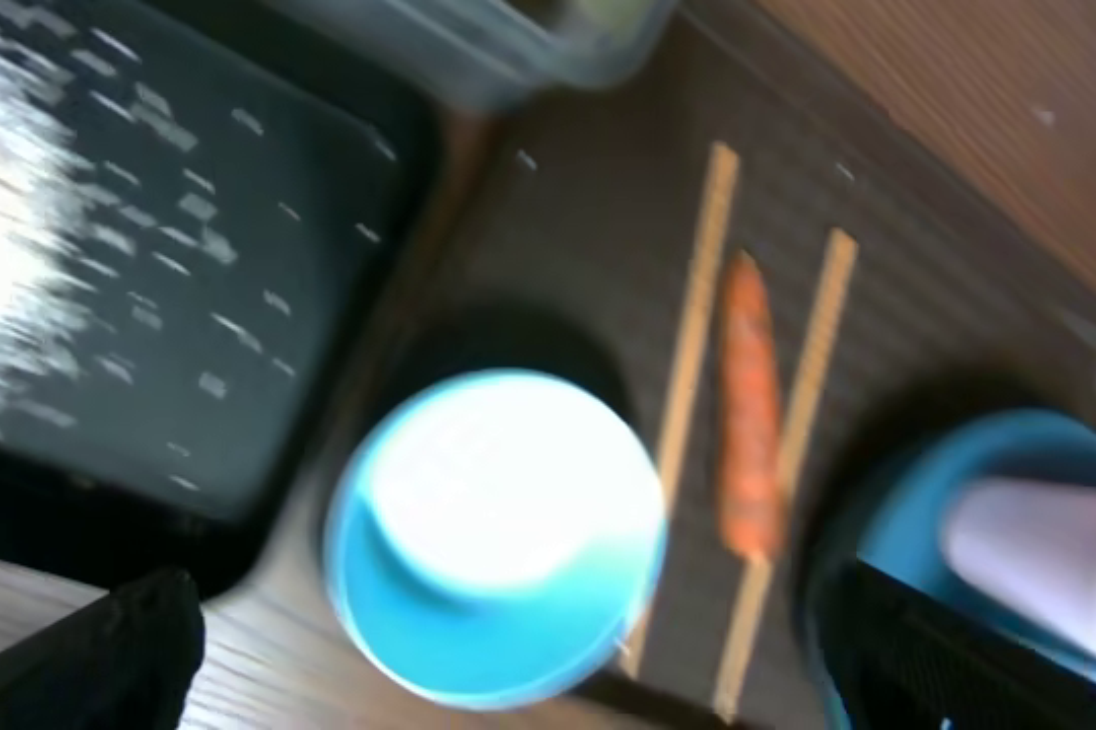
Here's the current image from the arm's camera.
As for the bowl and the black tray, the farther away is the bowl.
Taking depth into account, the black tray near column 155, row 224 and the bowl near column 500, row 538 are 172 millimeters apart.
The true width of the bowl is 124 millimeters.
